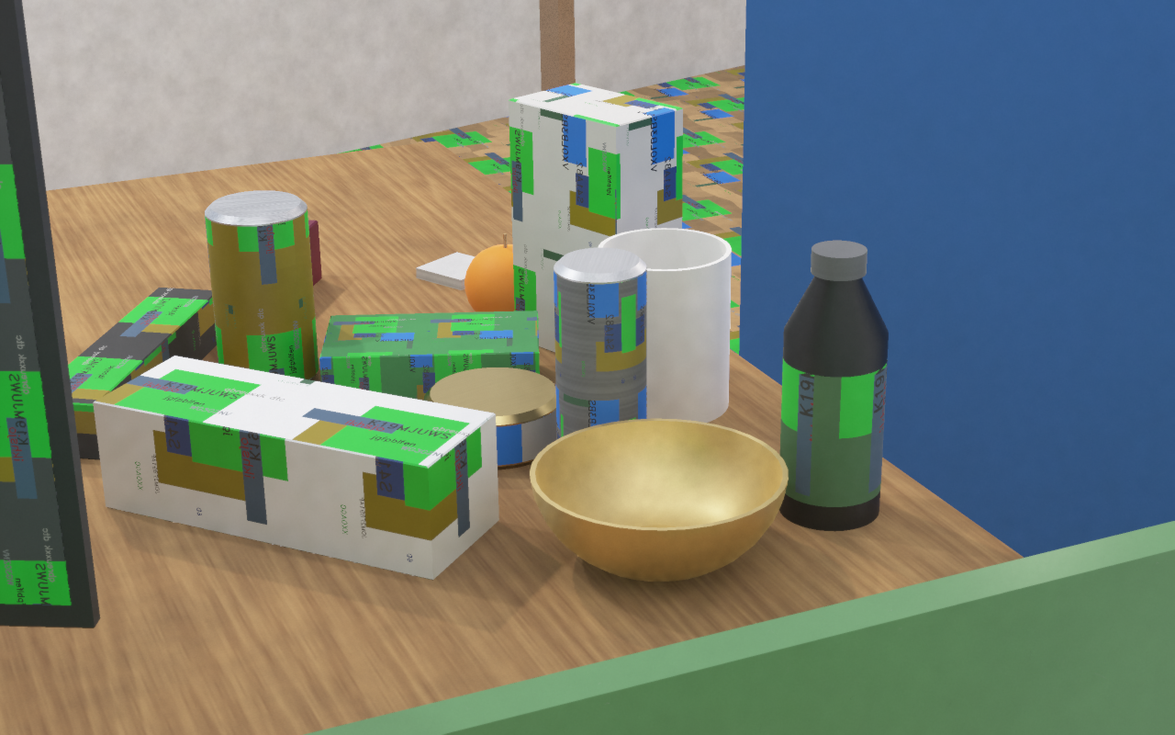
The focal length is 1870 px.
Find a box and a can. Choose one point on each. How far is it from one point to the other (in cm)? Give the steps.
Box: at (301, 464), depth ≈ 100.8 cm
Can: at (599, 338), depth ≈ 105.7 cm
Gap in the image plane ≈ 17.5 cm
Depth gap = 105.7 − 100.8 = 4.9 cm
Distance = √(gap in the image plane² + depth gap²) = √(17.5² + 4.9²) = 18.2 cm
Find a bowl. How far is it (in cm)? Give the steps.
Pixel: (658, 493)
Edges: (535, 500), (782, 500)
Span in pixels = 782 − 535 = 247 px
Actual span ≈ 12.8 cm
Distance = focal length × actual span / span in pixels = 1870 × 12.8 / 247 = 96.9 cm
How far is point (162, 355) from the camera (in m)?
1.223
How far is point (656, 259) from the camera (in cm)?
121.8
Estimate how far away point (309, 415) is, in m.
1.035
